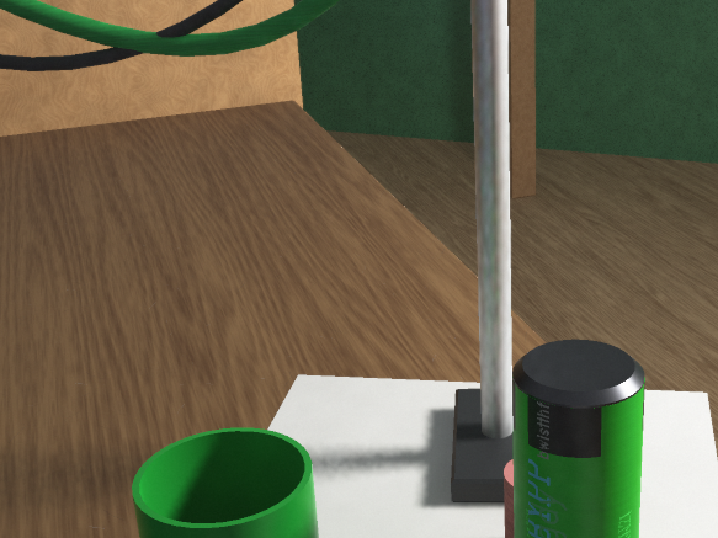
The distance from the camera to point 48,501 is 24.1in.
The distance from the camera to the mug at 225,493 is 19.4in.
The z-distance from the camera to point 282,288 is 34.1in.
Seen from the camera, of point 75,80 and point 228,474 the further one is point 75,80.
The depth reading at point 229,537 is 16.5in.
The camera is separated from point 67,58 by 22.0in.
